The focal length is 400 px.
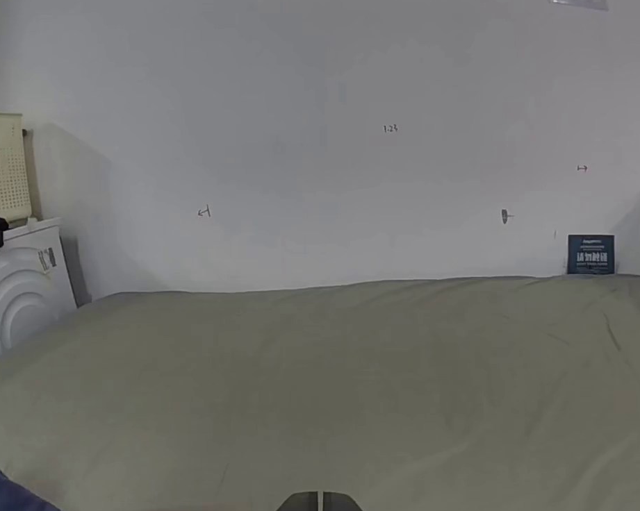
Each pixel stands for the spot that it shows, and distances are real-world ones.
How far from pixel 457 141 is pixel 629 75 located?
2.211ft

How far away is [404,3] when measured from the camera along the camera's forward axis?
1080 mm

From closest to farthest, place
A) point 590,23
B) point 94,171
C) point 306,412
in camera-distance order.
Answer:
point 306,412 < point 590,23 < point 94,171

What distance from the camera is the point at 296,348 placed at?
2.390 ft

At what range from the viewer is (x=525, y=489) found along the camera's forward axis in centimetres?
31.5

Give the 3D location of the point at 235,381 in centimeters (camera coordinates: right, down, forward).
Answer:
(-14.2, 20.6, 62.0)

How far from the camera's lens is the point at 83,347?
2.782 ft

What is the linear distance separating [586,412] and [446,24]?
1131 mm

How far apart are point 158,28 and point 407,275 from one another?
4.072 feet

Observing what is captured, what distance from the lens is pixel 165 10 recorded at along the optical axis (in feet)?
3.970

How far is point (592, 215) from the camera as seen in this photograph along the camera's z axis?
3.544 feet

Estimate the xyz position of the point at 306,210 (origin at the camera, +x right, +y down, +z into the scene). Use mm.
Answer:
(-44, -146, 1255)

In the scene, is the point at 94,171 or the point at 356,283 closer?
the point at 356,283

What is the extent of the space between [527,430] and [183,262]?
4.054 ft

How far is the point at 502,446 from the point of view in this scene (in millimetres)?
387

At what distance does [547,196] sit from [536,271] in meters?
0.243

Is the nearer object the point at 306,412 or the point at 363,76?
the point at 306,412

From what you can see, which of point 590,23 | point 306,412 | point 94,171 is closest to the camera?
point 306,412

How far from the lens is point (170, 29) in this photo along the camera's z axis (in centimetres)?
122.2

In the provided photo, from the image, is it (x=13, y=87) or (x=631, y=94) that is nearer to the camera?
(x=631, y=94)

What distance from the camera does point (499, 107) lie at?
1087mm

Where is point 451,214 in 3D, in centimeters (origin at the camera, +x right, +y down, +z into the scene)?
(40.0, -13.5, 117.4)

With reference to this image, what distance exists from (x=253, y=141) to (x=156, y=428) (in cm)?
97.2
